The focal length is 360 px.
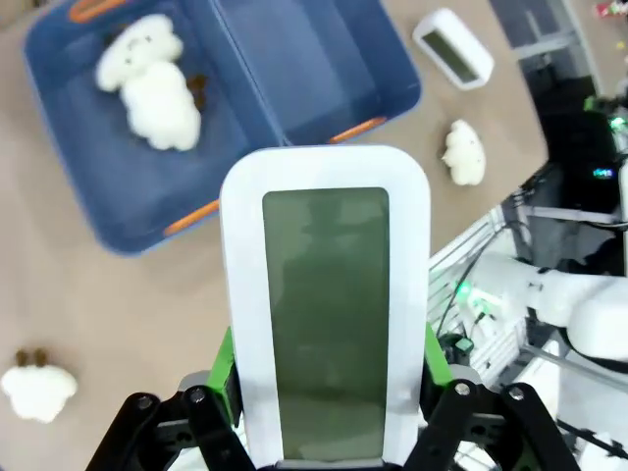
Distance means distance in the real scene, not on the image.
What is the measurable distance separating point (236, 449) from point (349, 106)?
17.93 inches

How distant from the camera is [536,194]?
6.266ft

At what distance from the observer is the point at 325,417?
116mm

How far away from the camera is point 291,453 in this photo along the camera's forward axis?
11.7cm

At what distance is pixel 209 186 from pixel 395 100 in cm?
26.6

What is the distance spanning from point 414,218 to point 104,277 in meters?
0.385

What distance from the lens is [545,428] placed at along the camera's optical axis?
7.4 cm

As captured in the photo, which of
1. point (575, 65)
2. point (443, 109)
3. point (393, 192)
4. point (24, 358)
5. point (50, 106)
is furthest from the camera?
point (575, 65)

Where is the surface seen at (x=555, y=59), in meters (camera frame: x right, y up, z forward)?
(1.694, 1.263, 1.833)

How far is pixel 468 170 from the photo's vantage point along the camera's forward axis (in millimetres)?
521

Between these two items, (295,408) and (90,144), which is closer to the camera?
(295,408)

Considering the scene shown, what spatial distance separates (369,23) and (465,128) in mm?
227

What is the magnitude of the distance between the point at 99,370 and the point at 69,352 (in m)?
0.045

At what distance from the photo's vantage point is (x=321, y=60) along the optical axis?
439 mm

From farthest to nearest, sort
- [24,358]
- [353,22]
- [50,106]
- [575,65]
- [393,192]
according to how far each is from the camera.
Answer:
[575,65], [353,22], [24,358], [50,106], [393,192]

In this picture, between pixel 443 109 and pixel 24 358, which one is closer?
pixel 24 358

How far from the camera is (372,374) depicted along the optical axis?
113mm

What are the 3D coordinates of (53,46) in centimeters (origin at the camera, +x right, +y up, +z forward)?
(-29.6, 22.2, 28.5)

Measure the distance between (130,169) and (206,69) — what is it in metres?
0.150

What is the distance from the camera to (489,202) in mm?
593

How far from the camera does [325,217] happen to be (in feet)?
0.352

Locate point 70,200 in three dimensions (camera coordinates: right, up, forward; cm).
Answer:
(-28.1, 4.7, 34.5)

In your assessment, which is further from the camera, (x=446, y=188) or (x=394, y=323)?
(x=446, y=188)
